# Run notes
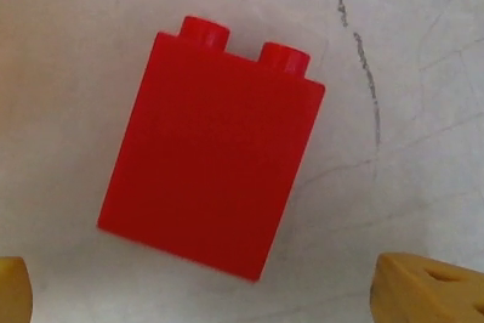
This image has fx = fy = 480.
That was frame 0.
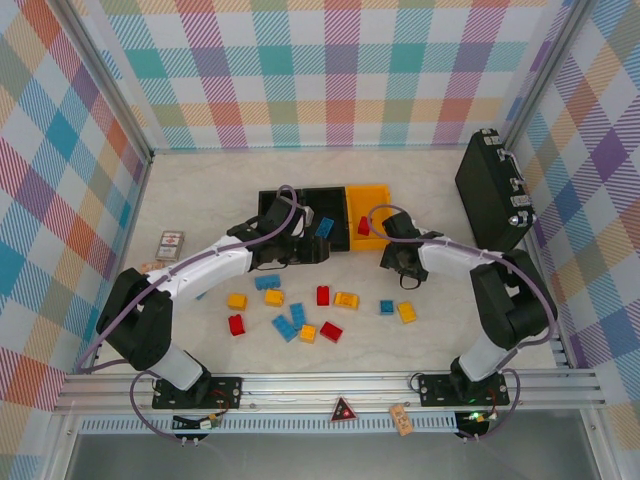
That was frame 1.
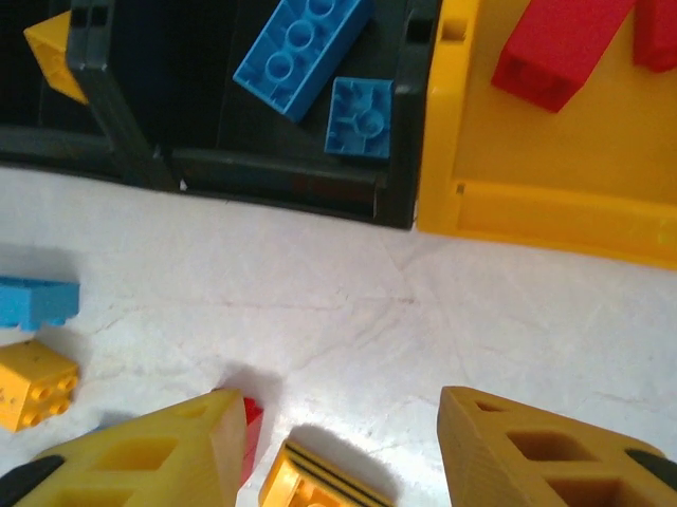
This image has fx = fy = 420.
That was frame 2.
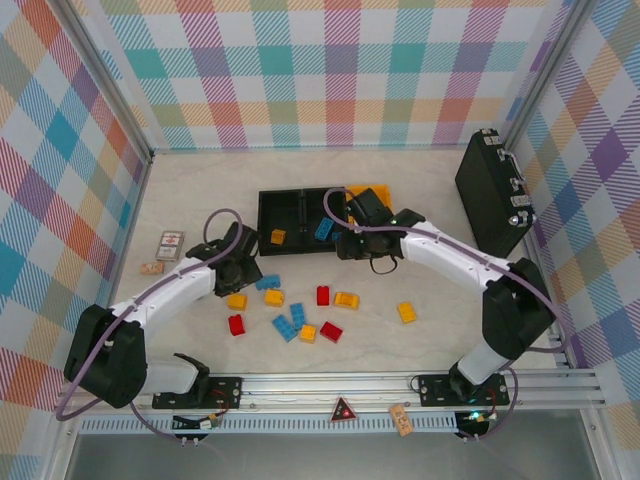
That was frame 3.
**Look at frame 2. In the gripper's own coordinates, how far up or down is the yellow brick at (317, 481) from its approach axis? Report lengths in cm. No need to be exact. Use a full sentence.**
In the wrist camera image, the vertical offset of the yellow brick at (317, 481) from the gripper's pointing line is 11 cm down.

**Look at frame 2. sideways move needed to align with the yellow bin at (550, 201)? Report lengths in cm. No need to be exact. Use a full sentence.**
The left-right offset of the yellow bin at (550, 201) with respect to the end effector is 7 cm to the right.

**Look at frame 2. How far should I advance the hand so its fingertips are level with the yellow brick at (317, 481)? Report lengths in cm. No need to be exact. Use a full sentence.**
Depth-wise, along the approach, the yellow brick at (317, 481) lies in front of the fingers by 6 cm.

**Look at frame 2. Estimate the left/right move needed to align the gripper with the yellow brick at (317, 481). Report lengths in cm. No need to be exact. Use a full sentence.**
I need to move sideways to line up with the yellow brick at (317, 481), and the move is 1 cm to the left.

